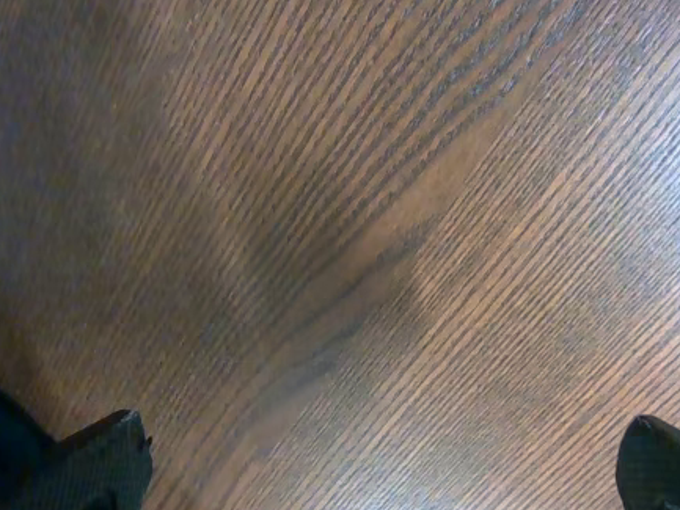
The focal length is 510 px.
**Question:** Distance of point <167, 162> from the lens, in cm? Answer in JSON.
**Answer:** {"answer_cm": 16.1}

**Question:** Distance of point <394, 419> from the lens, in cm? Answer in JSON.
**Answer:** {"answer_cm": 16.8}

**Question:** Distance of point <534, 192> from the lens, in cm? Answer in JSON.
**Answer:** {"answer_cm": 13.8}

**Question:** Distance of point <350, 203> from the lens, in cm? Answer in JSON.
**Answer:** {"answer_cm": 15.1}

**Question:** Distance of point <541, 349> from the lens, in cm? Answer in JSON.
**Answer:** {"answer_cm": 15.0}

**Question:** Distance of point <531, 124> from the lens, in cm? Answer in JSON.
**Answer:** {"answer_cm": 13.4}

